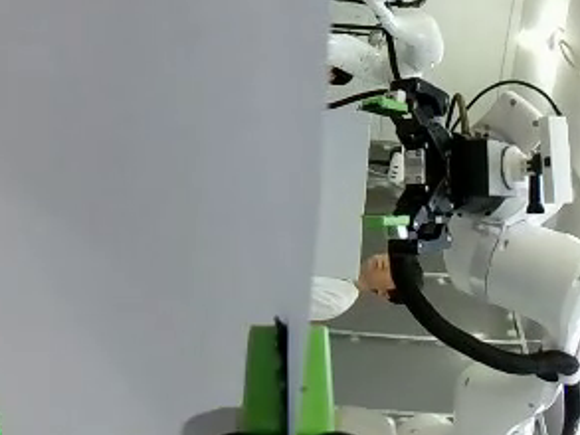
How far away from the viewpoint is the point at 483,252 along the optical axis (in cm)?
73.7

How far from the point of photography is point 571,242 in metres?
0.695

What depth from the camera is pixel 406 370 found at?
433.9 cm

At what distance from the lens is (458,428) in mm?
917

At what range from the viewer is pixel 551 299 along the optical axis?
0.688 m

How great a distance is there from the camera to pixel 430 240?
609mm

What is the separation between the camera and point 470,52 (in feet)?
17.522

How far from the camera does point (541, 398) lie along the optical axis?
789 mm
